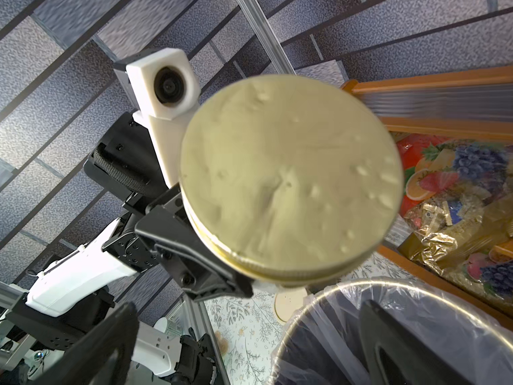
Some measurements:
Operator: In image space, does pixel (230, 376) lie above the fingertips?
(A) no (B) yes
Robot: A
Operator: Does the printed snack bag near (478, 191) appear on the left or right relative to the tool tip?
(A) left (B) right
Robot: B
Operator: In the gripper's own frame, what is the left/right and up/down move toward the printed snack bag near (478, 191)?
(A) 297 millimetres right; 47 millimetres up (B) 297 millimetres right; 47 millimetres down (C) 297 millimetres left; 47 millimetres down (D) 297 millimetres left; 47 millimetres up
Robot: B
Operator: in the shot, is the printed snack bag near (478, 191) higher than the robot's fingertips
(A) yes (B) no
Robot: A
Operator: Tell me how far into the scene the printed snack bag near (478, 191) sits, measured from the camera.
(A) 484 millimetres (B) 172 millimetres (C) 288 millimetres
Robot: C
